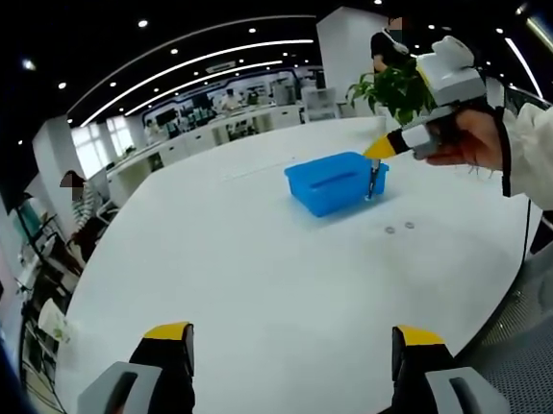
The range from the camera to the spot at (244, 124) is 171.0 inches.
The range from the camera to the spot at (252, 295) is 8.8 inches.
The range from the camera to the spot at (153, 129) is 179.3 inches.
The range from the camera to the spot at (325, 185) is 15.9 inches.
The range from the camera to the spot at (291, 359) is 5.8 inches.
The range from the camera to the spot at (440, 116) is 5.5 inches.
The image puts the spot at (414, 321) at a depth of 5.7 inches.
